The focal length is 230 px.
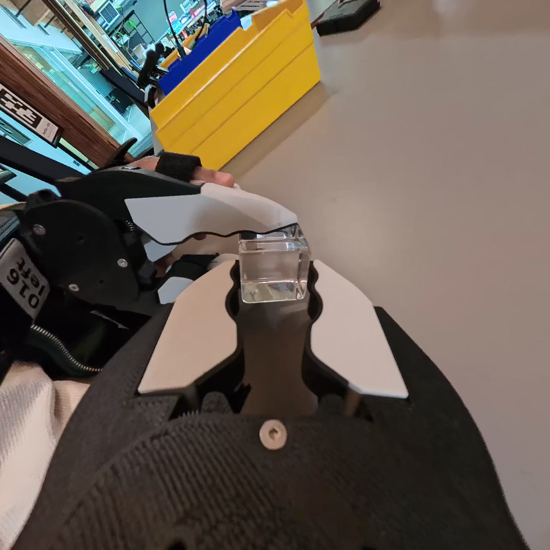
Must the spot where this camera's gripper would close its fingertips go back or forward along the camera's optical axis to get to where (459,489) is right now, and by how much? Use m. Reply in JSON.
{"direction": "back", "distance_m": 0.099}

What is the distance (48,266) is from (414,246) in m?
0.240

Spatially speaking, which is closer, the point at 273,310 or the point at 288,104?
the point at 273,310

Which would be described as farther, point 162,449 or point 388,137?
point 388,137

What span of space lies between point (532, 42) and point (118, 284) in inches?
15.84

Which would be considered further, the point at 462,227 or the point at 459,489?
the point at 462,227

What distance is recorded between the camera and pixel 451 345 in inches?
5.14

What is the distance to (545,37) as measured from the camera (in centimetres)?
20.5

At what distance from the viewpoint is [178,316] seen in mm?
86

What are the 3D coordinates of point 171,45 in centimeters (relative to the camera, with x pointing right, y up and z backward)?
(-193.8, 429.1, -430.7)

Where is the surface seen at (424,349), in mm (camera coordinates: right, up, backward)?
(88, -44, -136)

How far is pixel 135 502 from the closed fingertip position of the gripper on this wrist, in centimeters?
11.7

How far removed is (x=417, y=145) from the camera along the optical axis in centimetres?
21.6

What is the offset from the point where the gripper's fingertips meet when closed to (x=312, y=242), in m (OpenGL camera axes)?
(0.036, 0.024, -0.075)

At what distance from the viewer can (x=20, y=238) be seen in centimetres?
12.6

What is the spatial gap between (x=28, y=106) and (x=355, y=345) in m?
1.891

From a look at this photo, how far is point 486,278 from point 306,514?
6.32 inches

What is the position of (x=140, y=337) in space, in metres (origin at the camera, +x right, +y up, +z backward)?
(-0.045, -0.021, -0.078)

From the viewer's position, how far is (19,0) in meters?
4.161

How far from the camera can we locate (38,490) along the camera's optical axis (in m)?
0.161

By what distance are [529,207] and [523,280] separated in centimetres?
5.2

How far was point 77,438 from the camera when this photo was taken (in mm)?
52

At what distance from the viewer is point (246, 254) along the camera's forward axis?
122mm

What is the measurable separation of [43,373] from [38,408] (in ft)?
0.111

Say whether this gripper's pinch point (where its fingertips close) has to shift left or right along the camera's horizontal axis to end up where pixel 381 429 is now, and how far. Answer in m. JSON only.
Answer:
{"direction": "right", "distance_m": 0.024}

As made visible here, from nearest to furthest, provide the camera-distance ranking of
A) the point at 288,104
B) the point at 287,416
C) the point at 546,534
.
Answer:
the point at 546,534
the point at 287,416
the point at 288,104

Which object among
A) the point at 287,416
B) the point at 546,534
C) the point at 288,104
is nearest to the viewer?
the point at 546,534
